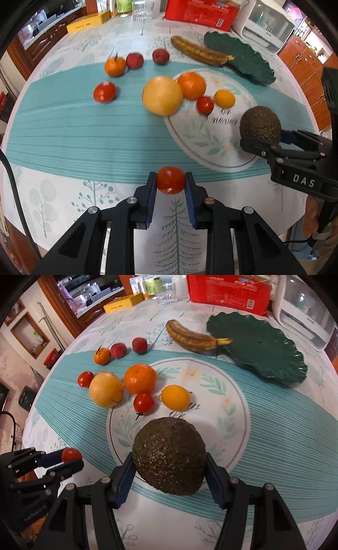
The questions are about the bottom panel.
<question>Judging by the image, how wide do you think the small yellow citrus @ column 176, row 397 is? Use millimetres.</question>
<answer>38</answer>
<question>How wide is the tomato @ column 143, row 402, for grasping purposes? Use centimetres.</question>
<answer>2.8</answer>
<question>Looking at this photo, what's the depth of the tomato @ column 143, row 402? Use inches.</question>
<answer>6.2</answer>
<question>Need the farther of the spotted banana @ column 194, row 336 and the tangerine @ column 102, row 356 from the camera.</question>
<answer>tangerine</answer>
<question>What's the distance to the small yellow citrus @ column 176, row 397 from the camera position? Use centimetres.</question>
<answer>14.9</answer>
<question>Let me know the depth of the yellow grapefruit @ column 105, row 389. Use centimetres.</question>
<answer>15.3</answer>
